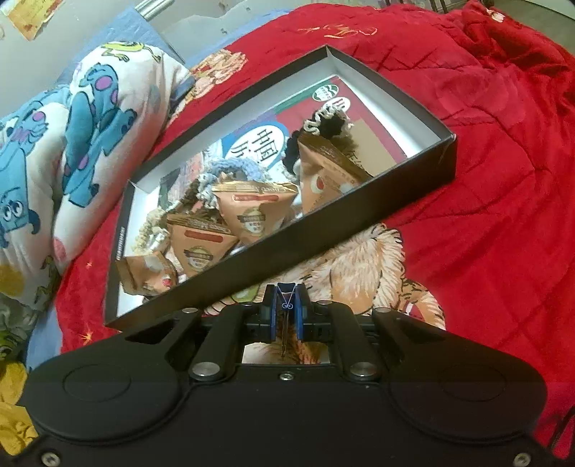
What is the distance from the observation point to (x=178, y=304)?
0.619 feet

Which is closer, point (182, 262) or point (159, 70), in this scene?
point (182, 262)

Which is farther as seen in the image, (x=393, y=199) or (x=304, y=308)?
(x=393, y=199)

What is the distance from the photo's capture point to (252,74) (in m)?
0.40

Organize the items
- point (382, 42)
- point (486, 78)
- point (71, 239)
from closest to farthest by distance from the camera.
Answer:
point (486, 78)
point (382, 42)
point (71, 239)

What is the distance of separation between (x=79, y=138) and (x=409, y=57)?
0.51 m

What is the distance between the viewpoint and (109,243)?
1.144 feet

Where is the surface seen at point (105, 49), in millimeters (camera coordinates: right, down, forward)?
(-379, -372, 371)

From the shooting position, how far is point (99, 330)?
0.831ft

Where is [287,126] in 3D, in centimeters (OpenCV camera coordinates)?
(0.1, -10.2, 26.1)

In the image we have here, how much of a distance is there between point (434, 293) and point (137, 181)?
14.68 inches

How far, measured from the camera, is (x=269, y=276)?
0.18 m

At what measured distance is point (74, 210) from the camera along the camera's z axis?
371mm

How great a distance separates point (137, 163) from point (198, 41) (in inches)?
33.42

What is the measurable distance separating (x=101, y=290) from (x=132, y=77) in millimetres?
367

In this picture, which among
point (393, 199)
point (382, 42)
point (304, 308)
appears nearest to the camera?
point (304, 308)

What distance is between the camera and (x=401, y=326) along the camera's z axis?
77 mm

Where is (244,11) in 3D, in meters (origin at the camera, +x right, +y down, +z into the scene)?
(-0.182, -0.944, 0.889)

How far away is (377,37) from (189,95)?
0.43 m

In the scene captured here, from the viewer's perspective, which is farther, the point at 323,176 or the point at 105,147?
the point at 105,147

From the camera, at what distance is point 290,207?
0.671 ft

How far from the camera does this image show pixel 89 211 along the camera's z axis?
382 millimetres

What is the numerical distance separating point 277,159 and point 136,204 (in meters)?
0.21
